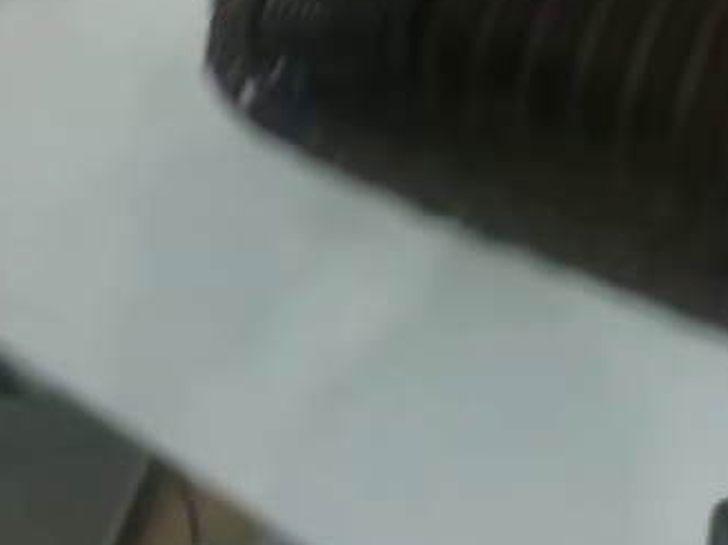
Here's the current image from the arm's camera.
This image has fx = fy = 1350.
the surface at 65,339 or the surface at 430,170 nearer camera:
the surface at 430,170
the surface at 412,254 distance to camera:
527 mm
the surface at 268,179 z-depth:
556 mm
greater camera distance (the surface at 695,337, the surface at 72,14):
the surface at 72,14
